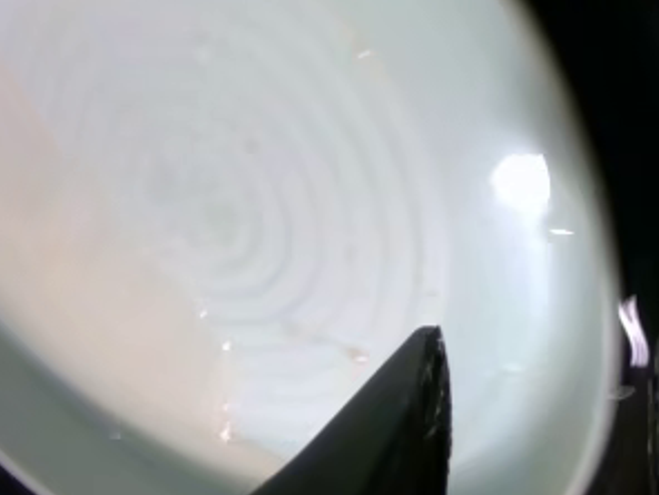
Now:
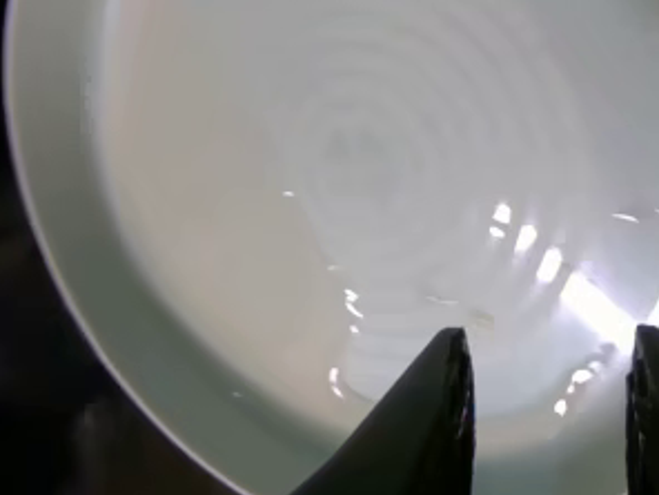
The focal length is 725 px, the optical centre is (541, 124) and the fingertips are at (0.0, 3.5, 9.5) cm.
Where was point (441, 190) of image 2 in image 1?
[289, 221]
